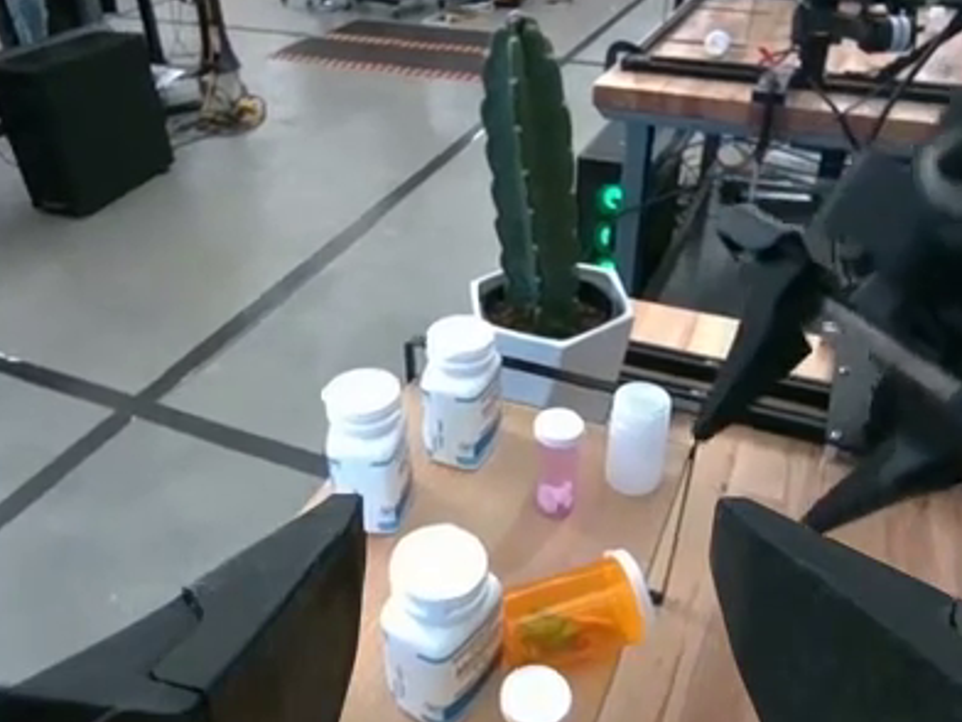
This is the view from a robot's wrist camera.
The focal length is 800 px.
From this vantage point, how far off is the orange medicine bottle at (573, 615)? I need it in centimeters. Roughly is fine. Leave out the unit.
36

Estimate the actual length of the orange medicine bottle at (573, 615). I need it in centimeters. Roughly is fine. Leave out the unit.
7

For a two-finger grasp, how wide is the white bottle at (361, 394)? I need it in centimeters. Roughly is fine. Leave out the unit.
4

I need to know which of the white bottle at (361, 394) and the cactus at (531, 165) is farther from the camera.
cactus

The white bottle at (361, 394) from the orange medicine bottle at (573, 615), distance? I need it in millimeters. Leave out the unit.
155

